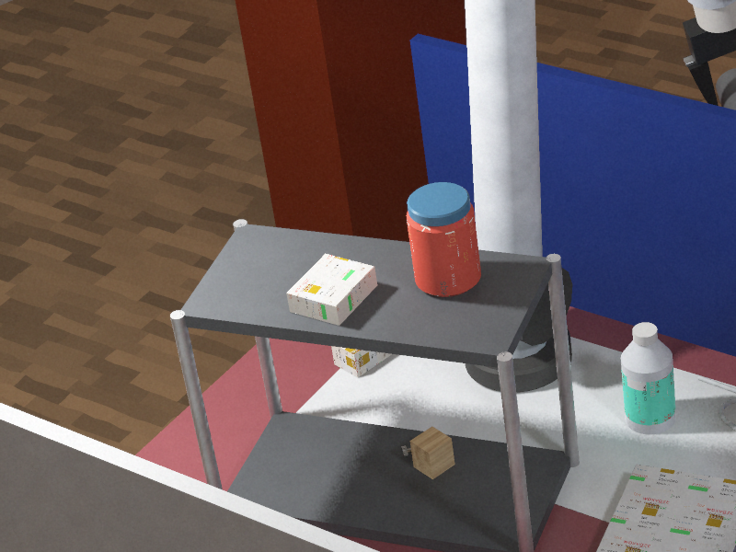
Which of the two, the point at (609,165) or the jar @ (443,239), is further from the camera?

the point at (609,165)

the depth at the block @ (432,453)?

273 cm

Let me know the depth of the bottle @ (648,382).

274 cm

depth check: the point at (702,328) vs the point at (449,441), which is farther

the point at (702,328)

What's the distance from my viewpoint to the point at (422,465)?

275 cm

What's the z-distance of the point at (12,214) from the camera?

463 cm

